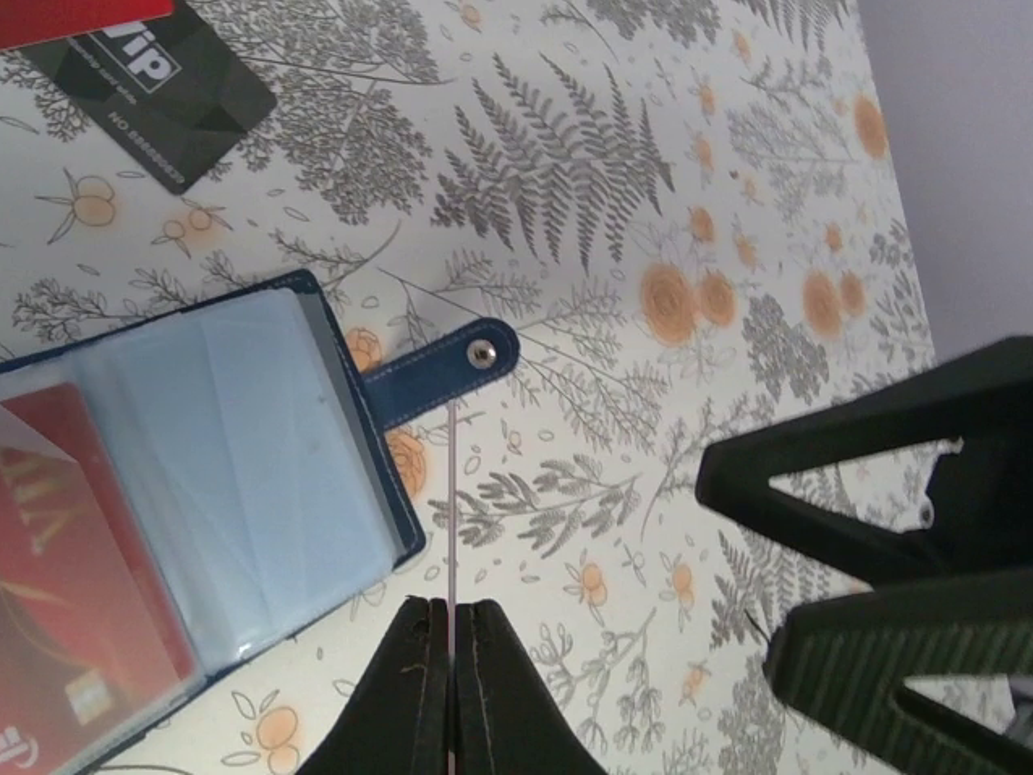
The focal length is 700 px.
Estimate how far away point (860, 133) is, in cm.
48.8
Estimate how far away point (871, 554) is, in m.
0.15
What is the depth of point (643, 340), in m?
0.33
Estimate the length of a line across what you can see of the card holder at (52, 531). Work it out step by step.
Real size ~ 9.9 cm
Opposite edges: (89, 342), (196, 693)
Apparent size = sqrt((196 - 89)**2 + (693 - 342)**2) = 367 px
